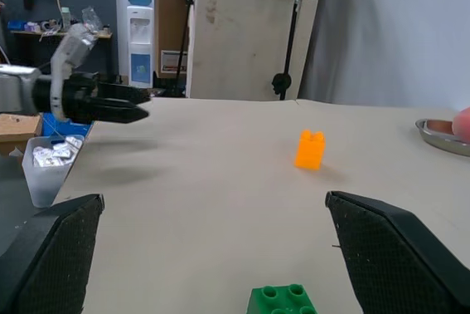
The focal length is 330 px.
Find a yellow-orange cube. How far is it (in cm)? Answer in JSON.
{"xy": [312, 144], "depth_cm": 41.2}
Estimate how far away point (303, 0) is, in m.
1.246
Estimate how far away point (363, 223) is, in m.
0.083
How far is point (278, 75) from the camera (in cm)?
113.0
